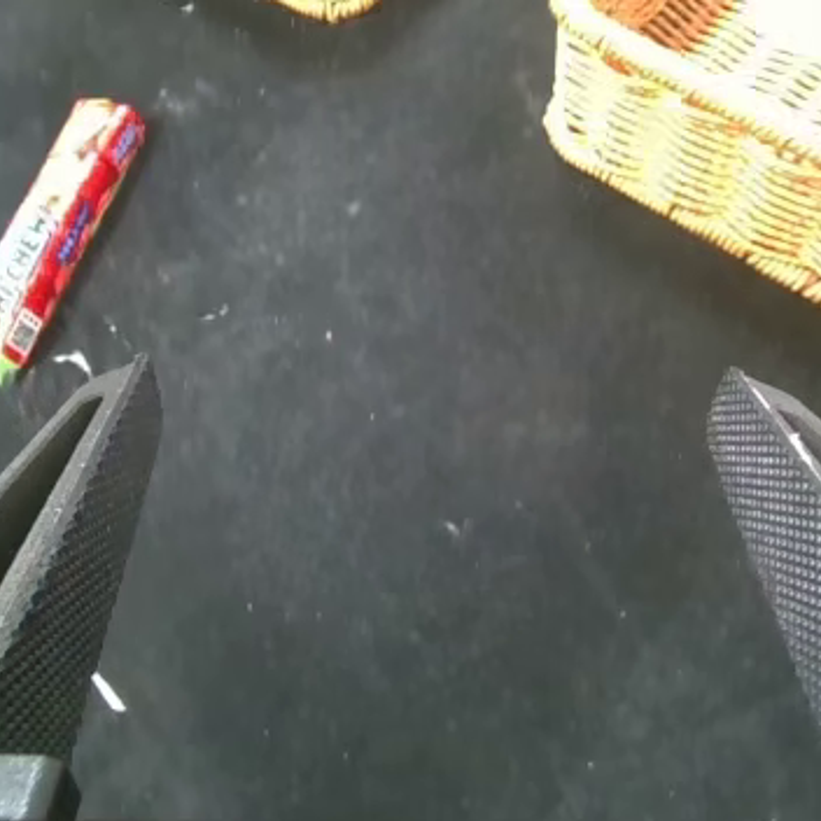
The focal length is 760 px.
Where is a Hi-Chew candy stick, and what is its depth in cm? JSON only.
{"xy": [52, 225], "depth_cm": 32.1}
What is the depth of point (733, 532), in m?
0.24
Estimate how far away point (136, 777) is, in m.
0.26
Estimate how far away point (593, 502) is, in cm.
25.6
